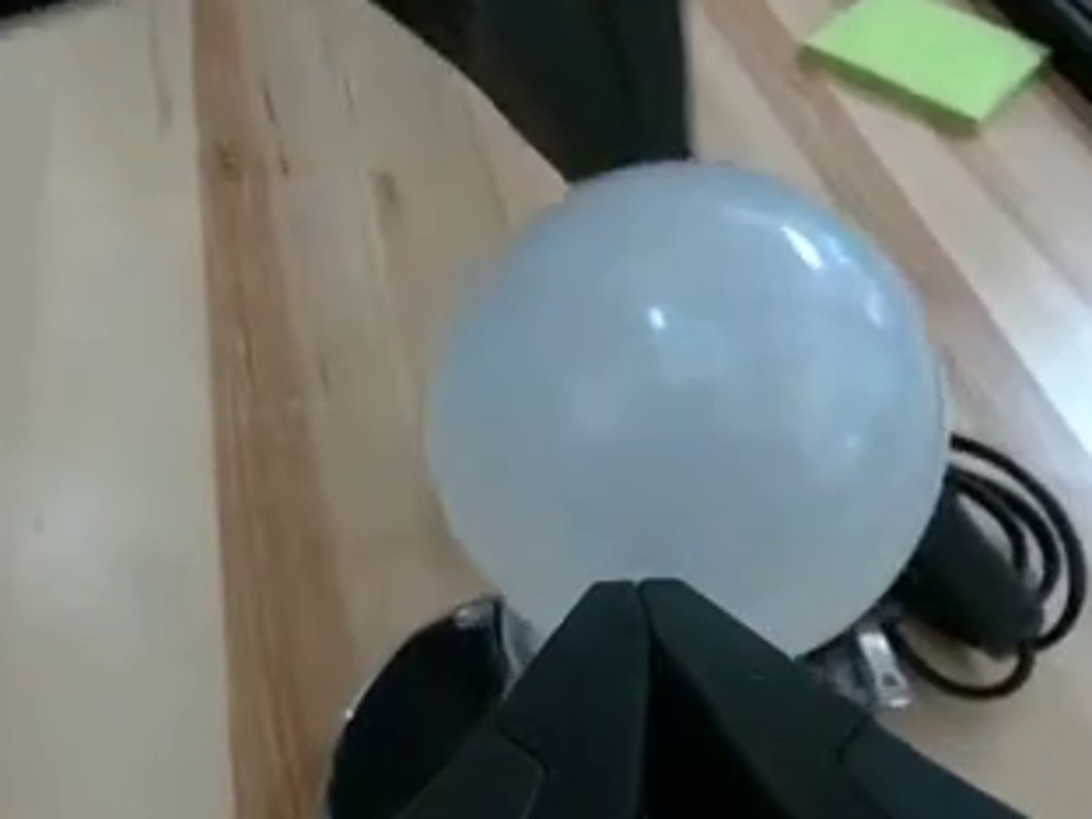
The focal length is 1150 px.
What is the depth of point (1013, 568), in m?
0.259
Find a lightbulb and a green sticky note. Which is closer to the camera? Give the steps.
Lightbulb: pixel (684, 411), depth ~ 12.2 cm
Green sticky note: pixel (925, 50), depth ~ 44.1 cm
Depths: 12.2 < 44.1
Closer: lightbulb
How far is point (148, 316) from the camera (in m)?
0.311
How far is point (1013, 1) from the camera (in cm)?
47.4
